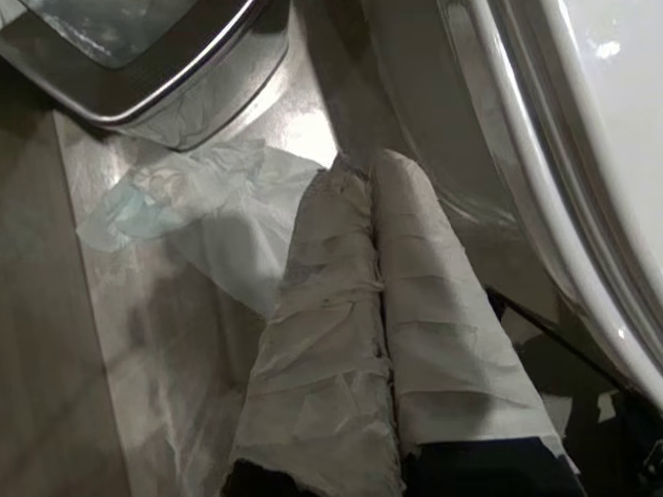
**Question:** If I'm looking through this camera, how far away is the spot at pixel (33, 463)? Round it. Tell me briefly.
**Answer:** Roughly 0.50 metres.

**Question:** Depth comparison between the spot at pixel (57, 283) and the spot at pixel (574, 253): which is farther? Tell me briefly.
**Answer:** The spot at pixel (57, 283) is more distant.

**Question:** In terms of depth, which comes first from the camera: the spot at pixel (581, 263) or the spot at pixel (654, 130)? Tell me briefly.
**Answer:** The spot at pixel (654, 130) is closer.

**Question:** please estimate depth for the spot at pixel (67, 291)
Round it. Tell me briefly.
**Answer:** It's about 0.64 metres away.

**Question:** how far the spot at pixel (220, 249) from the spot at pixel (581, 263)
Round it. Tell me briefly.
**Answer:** About 0.46 metres, straight-line.

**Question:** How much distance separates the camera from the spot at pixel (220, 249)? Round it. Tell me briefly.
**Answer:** Approximately 0.69 metres.

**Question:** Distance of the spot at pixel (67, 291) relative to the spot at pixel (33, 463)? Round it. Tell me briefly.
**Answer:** They're about 0.19 metres apart.

